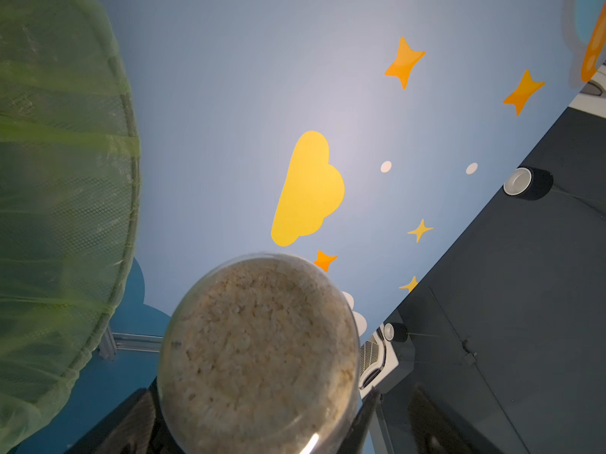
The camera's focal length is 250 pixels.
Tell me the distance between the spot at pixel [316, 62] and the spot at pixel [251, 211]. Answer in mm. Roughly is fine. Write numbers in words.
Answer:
two hundred sixty-nine millimetres
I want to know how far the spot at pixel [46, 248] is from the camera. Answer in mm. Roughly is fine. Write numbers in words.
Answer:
two hundred twenty millimetres
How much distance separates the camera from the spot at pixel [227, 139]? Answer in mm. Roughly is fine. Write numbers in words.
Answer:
four hundred forty-two millimetres
